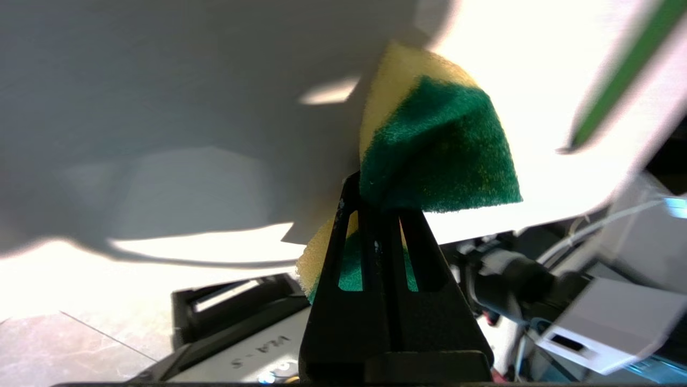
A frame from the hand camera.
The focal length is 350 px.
> Estimate the camera's range to pixel (x=582, y=285). (Unit: millimeters) Roughly is fine.
412 mm.
> Estimate the camera's range to pixel (x=580, y=344). (Unit: millimeters) Roughly is fine.
381 mm.
> Estimate the camera's range to pixel (x=497, y=297). (Unit: millimeters) Roughly is fine.
462 mm.
> Estimate the camera's range to pixel (x=505, y=308). (Unit: millimeters) Roughly is fine.
453 mm.
